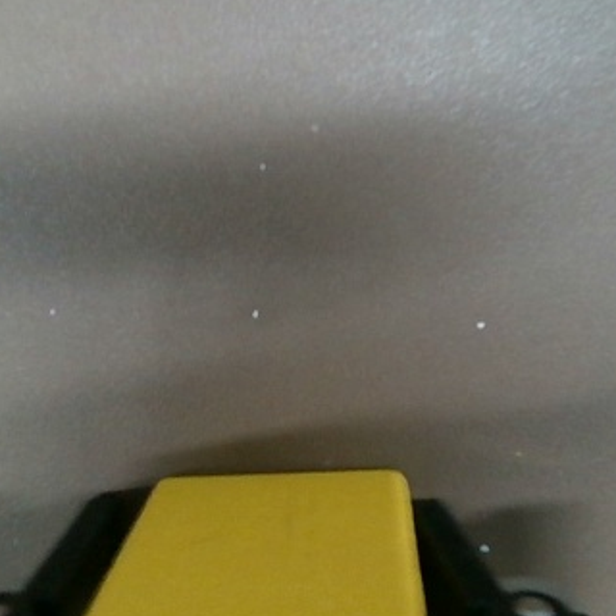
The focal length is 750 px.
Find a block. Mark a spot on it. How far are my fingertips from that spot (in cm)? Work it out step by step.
Where the fingertips would meet: pixel (269, 532), depth ≈ 16.4 cm
Block: pixel (256, 603), depth ≈ 11.2 cm
Forward = object depth - fingertip depth = 11.2 - 16.4 = -5.2 cm
Right of the fingertips ≈ 0.2 cm
Down from the fingertips ≈ -0.8 cm
Straight-line distance = sqrt(forward^2 + right^2 + down^2) = sqrt((-5.2)^2 + 0.2^2 + (-0.8)^2) = 5.3 cm
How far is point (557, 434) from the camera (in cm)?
14.6
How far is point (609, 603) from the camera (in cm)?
15.2
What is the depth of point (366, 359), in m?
0.145
